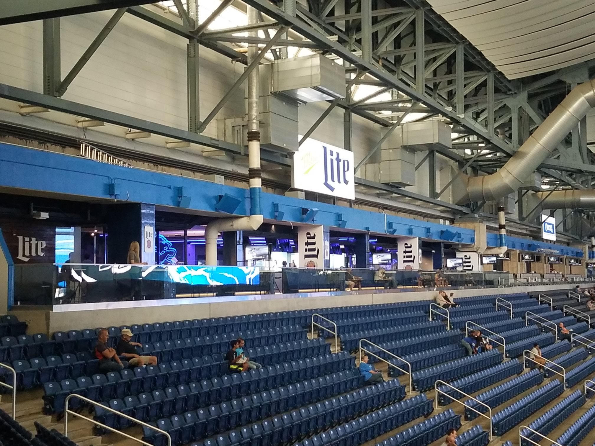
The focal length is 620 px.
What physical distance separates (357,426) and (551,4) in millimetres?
16933

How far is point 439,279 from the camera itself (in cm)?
2472

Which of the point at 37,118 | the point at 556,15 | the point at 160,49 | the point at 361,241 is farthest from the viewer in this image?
the point at 361,241

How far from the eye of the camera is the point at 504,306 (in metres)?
27.0

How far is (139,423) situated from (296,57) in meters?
14.3

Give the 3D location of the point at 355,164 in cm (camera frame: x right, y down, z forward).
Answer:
(259, -264, 2781)

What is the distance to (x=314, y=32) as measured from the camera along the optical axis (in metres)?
16.3

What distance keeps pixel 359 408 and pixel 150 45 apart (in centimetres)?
1117

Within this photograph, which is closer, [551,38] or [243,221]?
[243,221]

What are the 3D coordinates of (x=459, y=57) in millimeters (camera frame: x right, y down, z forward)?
(6944, -7122, 26562)

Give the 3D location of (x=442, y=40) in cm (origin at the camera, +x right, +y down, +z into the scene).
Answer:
(689, -864, 2936)

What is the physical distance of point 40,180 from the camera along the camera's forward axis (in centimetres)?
1273

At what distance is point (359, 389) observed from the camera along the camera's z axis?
12.3 meters

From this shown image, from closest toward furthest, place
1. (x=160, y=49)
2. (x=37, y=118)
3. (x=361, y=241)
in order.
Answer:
(x=37, y=118) → (x=160, y=49) → (x=361, y=241)

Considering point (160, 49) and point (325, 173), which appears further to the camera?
point (325, 173)

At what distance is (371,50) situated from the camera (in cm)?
2273

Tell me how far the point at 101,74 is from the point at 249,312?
22.7 ft

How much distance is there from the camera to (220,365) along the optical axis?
35.2ft

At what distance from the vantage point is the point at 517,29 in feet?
74.5

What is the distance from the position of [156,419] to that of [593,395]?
600 inches

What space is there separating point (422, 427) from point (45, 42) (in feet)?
36.2

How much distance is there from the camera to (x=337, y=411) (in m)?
10.8
